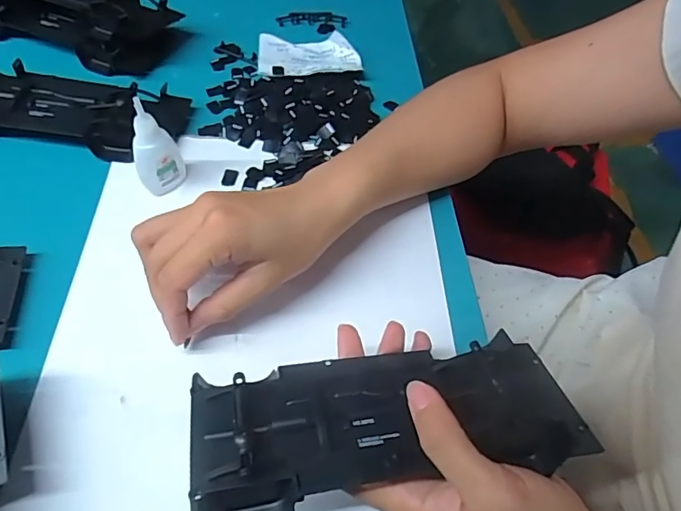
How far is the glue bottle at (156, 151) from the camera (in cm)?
36.9
